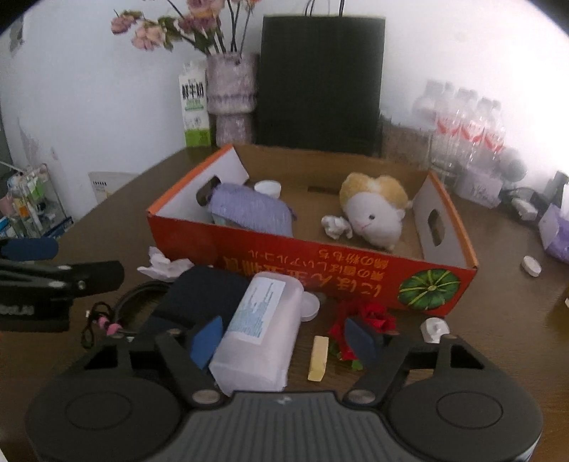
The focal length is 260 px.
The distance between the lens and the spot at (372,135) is 46.6 centimeters.
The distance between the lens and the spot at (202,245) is 25.1 centimeters.
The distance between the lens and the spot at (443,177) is 43.4 centimeters.
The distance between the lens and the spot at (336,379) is 19.7 centimeters.
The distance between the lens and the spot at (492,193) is 41.6 centimeters.
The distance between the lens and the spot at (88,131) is 83.7 centimeters.
